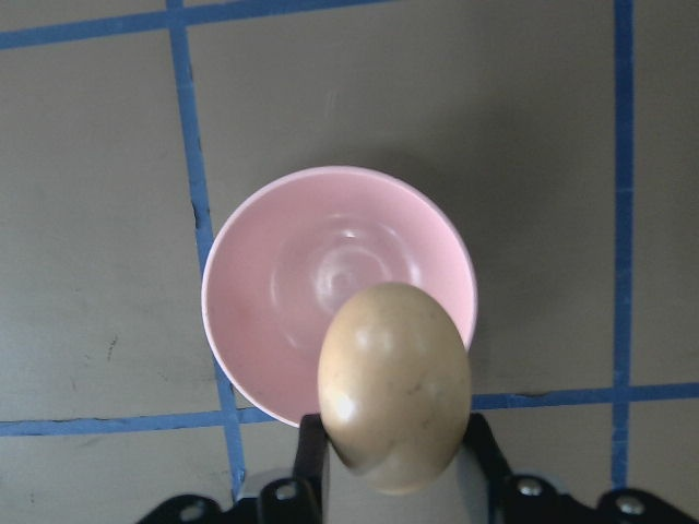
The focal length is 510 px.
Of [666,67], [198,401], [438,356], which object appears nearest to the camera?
[438,356]

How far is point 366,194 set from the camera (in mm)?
256

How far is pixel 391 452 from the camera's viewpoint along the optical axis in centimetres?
13.8

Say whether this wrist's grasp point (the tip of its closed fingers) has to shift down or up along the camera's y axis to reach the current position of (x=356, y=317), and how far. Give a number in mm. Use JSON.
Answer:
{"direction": "up", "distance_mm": 42}

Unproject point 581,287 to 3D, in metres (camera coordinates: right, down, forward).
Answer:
(0.131, 0.015, 0.291)

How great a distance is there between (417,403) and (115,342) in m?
0.246

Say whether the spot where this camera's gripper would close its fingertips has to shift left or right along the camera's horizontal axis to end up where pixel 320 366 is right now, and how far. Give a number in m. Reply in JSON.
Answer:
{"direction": "left", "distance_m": 0.022}

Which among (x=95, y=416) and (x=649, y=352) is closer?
(x=649, y=352)

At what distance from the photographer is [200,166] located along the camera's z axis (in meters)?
0.294

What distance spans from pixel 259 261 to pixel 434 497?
7.37 inches

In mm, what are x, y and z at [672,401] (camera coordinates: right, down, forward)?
(189, 83, 299)

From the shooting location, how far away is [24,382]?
0.327 meters

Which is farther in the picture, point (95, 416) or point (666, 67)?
point (95, 416)

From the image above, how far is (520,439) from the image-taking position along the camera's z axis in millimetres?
310

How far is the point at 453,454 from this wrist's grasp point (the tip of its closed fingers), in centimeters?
2.2

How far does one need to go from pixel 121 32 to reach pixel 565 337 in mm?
309

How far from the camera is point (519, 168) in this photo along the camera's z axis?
282 millimetres

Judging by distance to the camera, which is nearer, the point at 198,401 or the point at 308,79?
the point at 308,79

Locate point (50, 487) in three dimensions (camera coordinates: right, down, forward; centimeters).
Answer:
(-20.5, 15.3, 34.0)

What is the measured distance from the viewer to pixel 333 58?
0.911 ft

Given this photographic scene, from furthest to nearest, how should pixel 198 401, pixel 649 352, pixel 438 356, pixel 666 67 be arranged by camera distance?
1. pixel 198 401
2. pixel 649 352
3. pixel 666 67
4. pixel 438 356

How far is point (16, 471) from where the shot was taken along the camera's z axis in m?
0.339

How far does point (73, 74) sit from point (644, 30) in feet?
1.034

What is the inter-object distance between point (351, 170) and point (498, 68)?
10.8 centimetres

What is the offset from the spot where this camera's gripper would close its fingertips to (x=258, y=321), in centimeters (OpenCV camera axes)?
(-6.6, -2.4, 12.5)

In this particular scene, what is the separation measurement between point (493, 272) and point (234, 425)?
0.188 meters

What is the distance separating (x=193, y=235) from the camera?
30.1 cm
